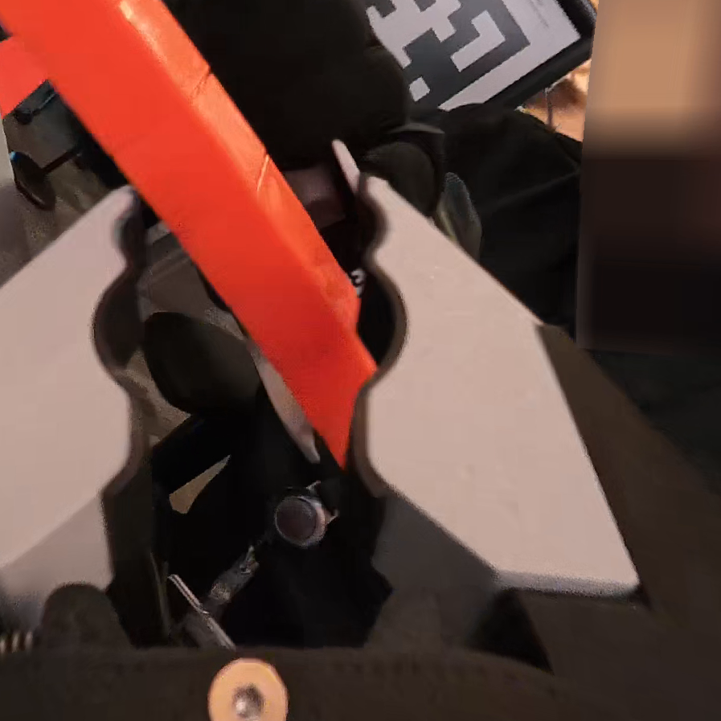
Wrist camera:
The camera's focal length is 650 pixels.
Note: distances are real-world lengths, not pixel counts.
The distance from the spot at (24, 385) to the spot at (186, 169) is 50 mm.
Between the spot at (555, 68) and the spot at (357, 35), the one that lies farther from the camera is the spot at (555, 68).
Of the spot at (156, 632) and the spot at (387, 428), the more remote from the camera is the spot at (156, 632).
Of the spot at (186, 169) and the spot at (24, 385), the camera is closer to the spot at (24, 385).
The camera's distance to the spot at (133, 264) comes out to 116 mm.
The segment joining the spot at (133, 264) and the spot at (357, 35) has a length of 120 mm.
